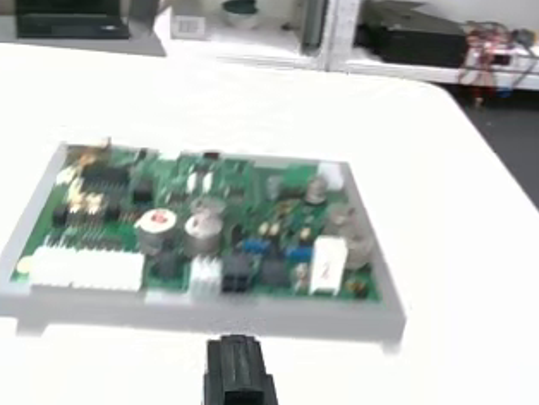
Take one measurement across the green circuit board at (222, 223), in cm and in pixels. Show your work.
True size ≈ 15.8 cm
Edge pixels: (41, 212), (333, 231)
Apparent size = √((333 − 41)² + (231 − 212)²) = 293 px
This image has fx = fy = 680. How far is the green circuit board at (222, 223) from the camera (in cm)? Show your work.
Depth = focal length × true size ÷ apparent size = 680 × 15.8 ÷ 293 = 36.7 cm
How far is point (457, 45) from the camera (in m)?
2.75
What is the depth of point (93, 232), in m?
0.35
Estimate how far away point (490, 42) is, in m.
2.85
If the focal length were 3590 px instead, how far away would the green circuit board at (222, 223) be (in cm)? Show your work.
Depth = focal length × true size ÷ apparent size = 3590 × 15.8 ÷ 293 = 193.6 cm
